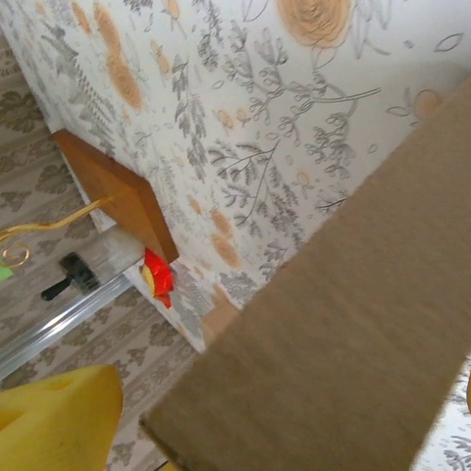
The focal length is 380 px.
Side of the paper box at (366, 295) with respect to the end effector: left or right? right
